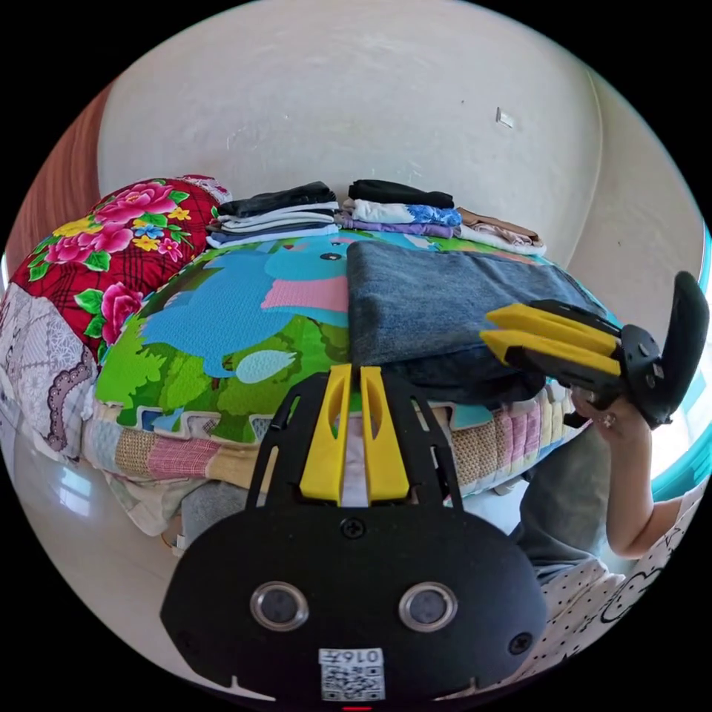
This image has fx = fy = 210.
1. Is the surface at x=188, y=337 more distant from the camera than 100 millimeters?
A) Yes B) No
A
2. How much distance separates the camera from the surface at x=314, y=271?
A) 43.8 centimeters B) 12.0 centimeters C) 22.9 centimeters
A
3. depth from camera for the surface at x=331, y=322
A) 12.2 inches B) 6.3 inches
A
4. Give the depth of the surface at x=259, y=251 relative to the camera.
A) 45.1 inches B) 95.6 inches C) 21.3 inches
C
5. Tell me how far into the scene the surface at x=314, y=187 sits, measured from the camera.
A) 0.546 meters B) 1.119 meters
A
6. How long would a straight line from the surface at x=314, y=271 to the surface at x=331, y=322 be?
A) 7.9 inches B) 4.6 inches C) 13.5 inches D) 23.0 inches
A
